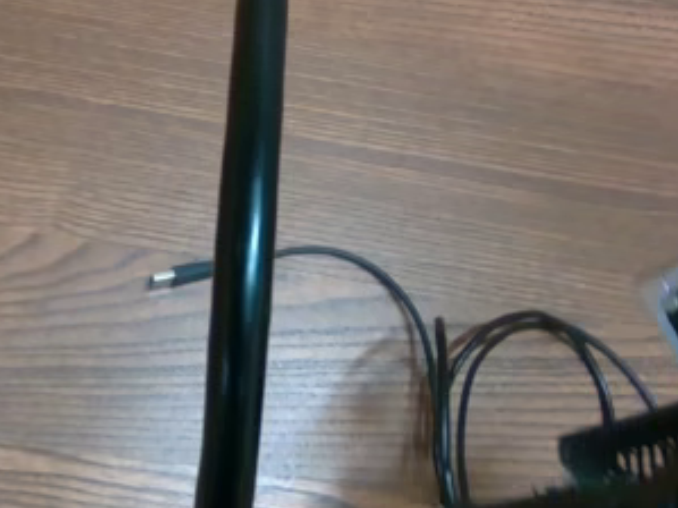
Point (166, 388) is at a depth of 40 cm.
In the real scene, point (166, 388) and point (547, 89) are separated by 33 cm, point to point.
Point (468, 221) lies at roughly 49 cm from the camera.
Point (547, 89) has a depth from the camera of 54 cm.
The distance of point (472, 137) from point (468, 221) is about 6 cm.
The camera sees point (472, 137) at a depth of 51 cm.
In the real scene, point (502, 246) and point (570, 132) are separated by 10 cm, point to point.
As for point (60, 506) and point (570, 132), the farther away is point (570, 132).
